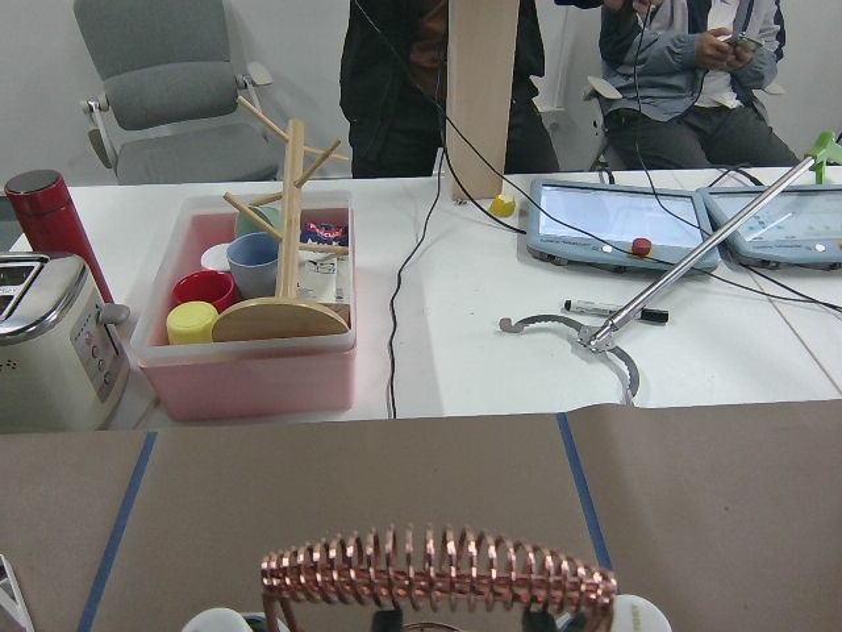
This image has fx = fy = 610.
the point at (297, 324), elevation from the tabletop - 4.7 cm
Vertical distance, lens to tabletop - 45.6 cm
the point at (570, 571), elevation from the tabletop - 24.8 cm
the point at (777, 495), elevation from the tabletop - 0.0 cm
